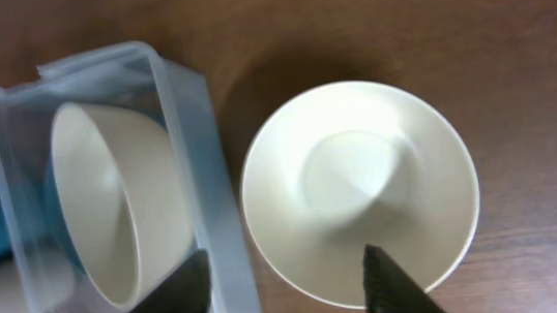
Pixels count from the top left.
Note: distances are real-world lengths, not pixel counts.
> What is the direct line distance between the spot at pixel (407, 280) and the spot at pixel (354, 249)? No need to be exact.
Between the spot at pixel (407, 280) and the spot at pixel (354, 249), the distance is 0.26 m.
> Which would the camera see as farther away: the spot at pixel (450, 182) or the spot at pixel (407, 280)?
From the camera's viewpoint, the farther of the spot at pixel (450, 182) and the spot at pixel (407, 280) is the spot at pixel (450, 182).
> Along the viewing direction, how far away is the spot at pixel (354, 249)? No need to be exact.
From the viewpoint of this photo, the spot at pixel (354, 249) is 0.32 m away.
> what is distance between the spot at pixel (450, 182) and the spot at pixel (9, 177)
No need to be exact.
The Euclidean distance from the spot at pixel (450, 182) to the spot at pixel (9, 177) measures 0.38 m.
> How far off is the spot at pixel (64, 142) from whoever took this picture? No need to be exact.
Relative to the camera, the spot at pixel (64, 142) sits at a depth of 0.31 m.
